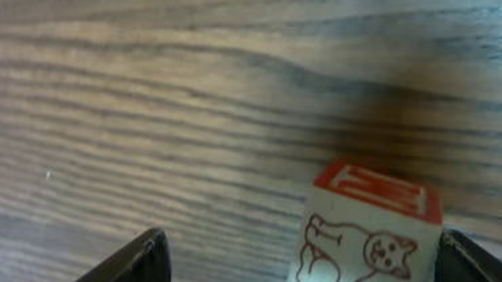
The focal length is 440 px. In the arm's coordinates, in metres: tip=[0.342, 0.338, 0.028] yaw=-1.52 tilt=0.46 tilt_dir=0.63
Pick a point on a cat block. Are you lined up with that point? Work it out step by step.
Cat block: pixel (360, 278)
Where the gripper would land: (304, 247)
Error right in the picture ≈ 0.013 m
Error up in the picture ≈ -0.006 m
Picture right, in the arm's axes = (cos(yaw), sin(yaw)) = (cos(-1.52), sin(-1.52)) = (0.051, -0.999)
Picture up, in the arm's axes = (-sin(yaw), cos(yaw)) = (0.999, 0.051)
Move = error right × picture right + error up × picture up = 0.013 × (0.051, -0.999) + (-0.006) × (0.999, 0.051) = (-0.005, -0.013) m
New position = tip + move = (0.342, 0.338) + (-0.005, -0.013) = (0.337, 0.325) m
Distance to move = √((-0.005)² + (-0.013)²) = 0.014 m
Lined up (within 0.02 m)? 0.014 < 0.02, so yes
